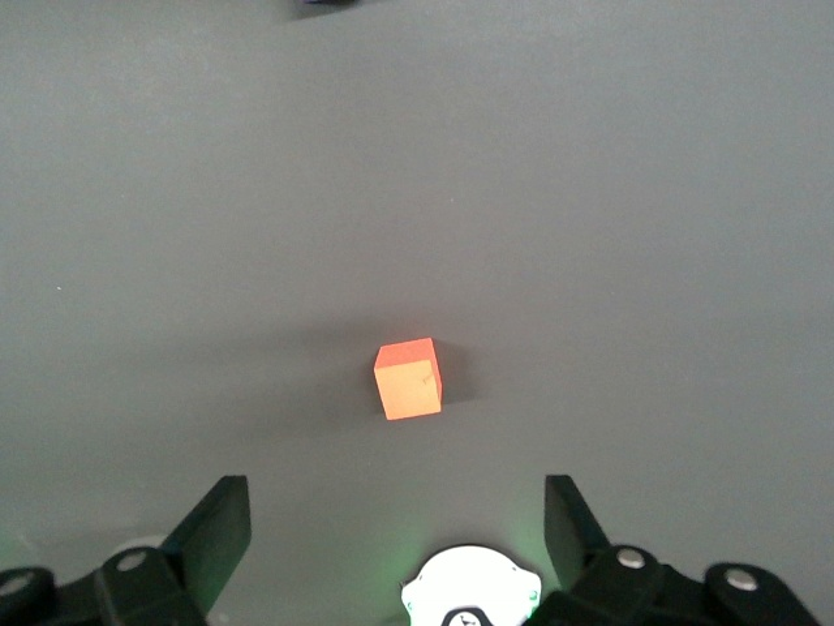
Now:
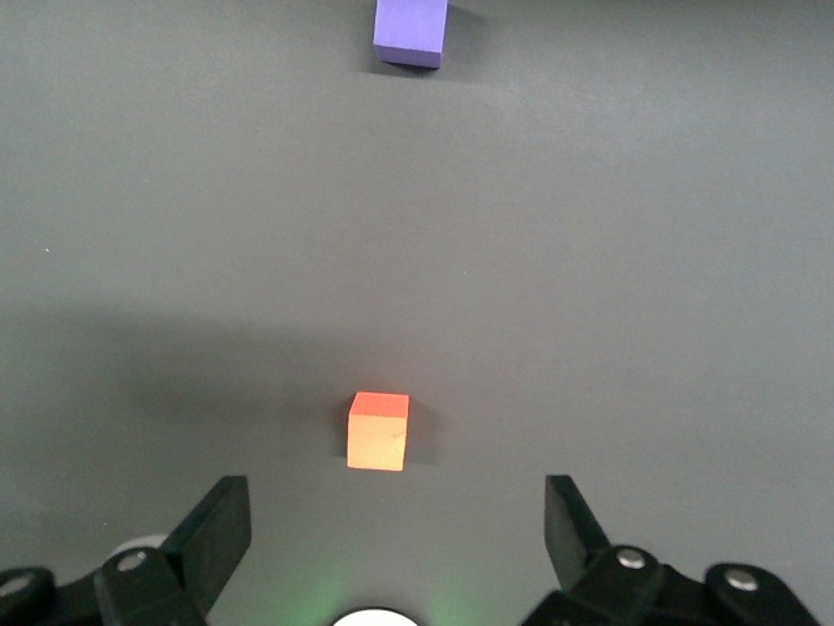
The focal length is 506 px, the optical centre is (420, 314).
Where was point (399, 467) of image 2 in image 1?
[437, 408]
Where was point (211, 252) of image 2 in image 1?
[203, 247]
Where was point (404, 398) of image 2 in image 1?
[426, 341]
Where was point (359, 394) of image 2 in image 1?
[382, 348]
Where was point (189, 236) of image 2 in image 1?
[178, 238]
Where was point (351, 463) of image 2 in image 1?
[390, 416]
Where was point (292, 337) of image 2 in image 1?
[302, 309]
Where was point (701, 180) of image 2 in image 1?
[680, 26]
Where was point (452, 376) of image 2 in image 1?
[468, 307]
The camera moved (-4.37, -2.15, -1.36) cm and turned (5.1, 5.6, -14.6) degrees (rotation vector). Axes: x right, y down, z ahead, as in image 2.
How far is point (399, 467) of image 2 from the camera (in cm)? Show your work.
In image 1: (437, 408)
Lens distortion: small
With the camera's turn undone = (437, 408) rotated by (-5.1, -5.6, 14.6) degrees = (357, 450)
Parallax in x = 357 - 399 = -42 px
Pixels from centre = 357 - 420 = -63 px
Depth = (focal length × move right - pixels from centre × move ahead) / parallax = (506 × (-4.37) - (-63) × (-1.36)) / (-42) = (-2211.22 - 85.68) / (-42) = -2296.9 / (-42) = 54.7 cm
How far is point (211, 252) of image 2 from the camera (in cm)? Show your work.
In image 1: (203, 247)
Lens distortion: small
With the camera's turn undone = (203, 247) rotated by (-5.1, -5.6, 14.6) degrees = (165, 229)
Parallax in x = 165 - 211 = -46 px
Pixels from centre = 165 - 420 = -255 px
Depth = (focal length × move right - pixels from centre × move ahead) / parallax = (506 × (-4.37) - (-255) × (-1.36)) / (-46) = (-2211.22 - 346.8) / (-46) = -2558.02 / (-46) = 55.6 cm
